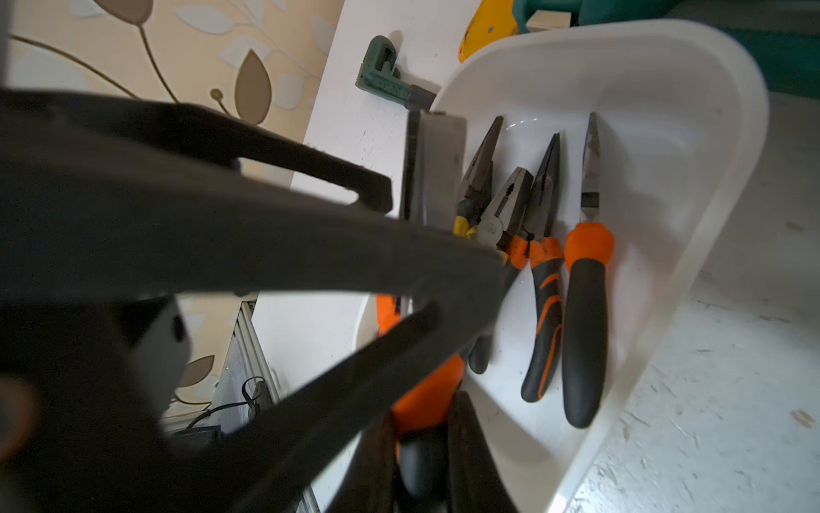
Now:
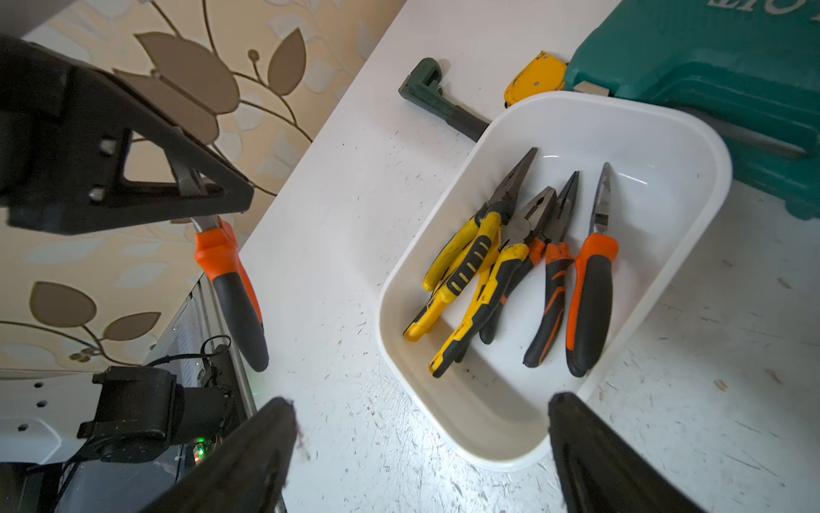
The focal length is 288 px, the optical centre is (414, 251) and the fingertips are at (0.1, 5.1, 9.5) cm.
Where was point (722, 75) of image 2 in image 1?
out of view
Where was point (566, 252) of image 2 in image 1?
[553, 249]
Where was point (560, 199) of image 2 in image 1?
[539, 178]
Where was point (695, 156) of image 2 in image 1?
[708, 80]
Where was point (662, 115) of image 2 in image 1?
[650, 33]
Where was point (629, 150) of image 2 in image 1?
[615, 91]
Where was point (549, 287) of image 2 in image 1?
[539, 299]
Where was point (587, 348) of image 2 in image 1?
[582, 395]
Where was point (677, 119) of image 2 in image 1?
[671, 34]
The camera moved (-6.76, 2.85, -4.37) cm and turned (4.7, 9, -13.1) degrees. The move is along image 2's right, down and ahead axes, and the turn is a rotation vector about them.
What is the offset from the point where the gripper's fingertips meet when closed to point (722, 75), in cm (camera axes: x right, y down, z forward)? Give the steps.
In image 1: out of view, so can't triangulate
Depth by eye ≈ 18.6 cm
Right of the camera ≈ 20.0 cm
Down from the camera ≈ -10.6 cm
Offset = (right, down, depth) − fingertips = (20.0, -10.6, 18.6) − (0.1, 5.1, 9.5) = (19.9, -15.7, 9.1) cm
Between the fingers? no
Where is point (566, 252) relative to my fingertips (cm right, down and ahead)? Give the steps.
In image 1: (553, 249)
Lens distortion: small
Without the rotation = (553, 249) rotated by (-4.7, -9, 13.1) degrees = (496, 297)
Parallax in x = 496 − 566 = -70 px
Pixels from centre = 496 − 414 = 82 px
Depth = (focal length × move right − pixels from centre × move ahead) ÷ parallax = (288 × (-6.76) − 82 × (-4.37)) ÷ (-70) = (-1946.88 − (-358.34)) ÷ (-70) = -1588.54 ÷ (-70) = 22.7 cm
Right of the camera = (x − centre x) × depth ÷ focal length = (566 − 414) × 22.7 ÷ 288 = 12.0 cm
Down from the camera = (y − centre y) × depth ÷ focal length = (252 − 251) × 22.7 ÷ 288 = 0.1 cm
Offset = (right, down, depth) − fingertips = (12.0, 0.1, 22.7) − (0.1, 5.1, 9.5) = (11.9, -5.0, 13.2) cm
Between the fingers? no
